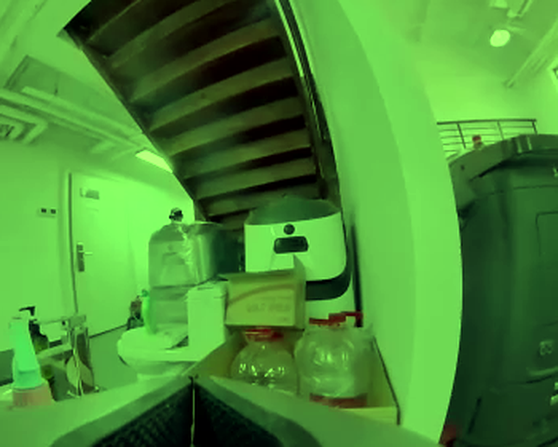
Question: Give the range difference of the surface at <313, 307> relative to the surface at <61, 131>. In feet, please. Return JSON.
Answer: {"result_ft": -3.1}

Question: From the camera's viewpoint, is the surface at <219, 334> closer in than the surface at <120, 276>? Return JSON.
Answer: {"result": true}

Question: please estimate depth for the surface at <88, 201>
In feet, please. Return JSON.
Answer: {"result_ft": 7.6}

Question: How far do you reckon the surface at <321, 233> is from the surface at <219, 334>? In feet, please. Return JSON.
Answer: {"result_ft": 2.2}

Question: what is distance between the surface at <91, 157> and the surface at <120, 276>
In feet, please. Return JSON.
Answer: {"result_ft": 5.4}

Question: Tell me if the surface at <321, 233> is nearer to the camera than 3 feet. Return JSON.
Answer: {"result": false}

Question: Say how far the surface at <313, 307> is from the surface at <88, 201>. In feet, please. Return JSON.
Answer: {"result_ft": 9.2}

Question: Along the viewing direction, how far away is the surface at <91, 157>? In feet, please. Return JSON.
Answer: {"result_ft": 8.0}

